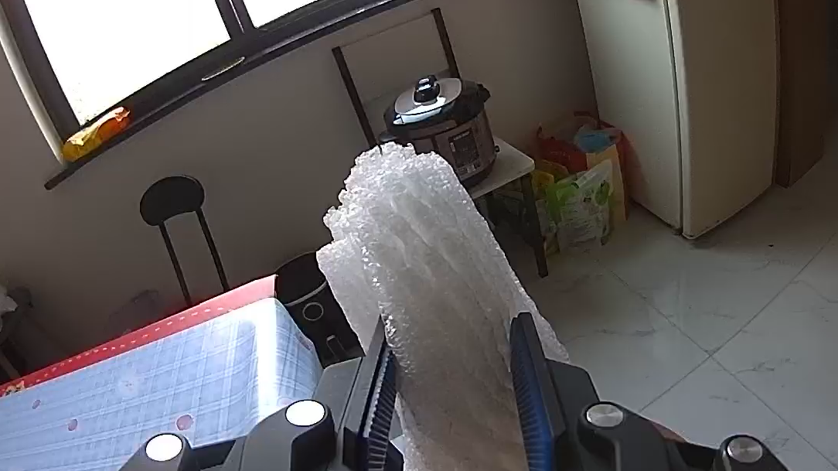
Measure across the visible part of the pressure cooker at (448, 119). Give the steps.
Physical size ~ 29.1 cm
Endpoints: (404, 92), (495, 149)
Size in pixels = sqrt((495 - 404)**2 + (149 - 92)**2) = 107 px
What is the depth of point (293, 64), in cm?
133.2
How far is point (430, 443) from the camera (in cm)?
11.5
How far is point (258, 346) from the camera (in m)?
0.55
